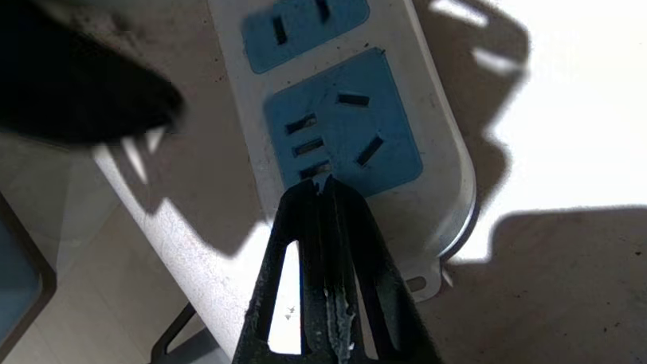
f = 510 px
The surface at 79,265 to the power strip located at 441,192, how far? Measure in inches. Digits only. 45.6
At what distance from the camera does the surface at 91,216 appear? Measure in inches. Digits only. 43.5
the surface at 96,272 further than 80 inches from cam no
Estimate the true distance between the surface at 624,123 and the surface at 36,240. Measure in inches. Digits only. 51.0
